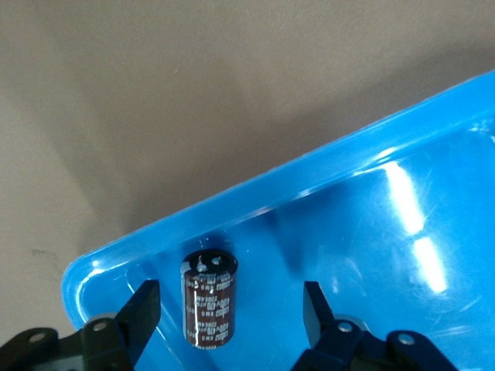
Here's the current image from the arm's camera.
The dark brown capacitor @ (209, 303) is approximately 2.7 cm in width.
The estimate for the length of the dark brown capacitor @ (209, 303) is 5.3 cm.
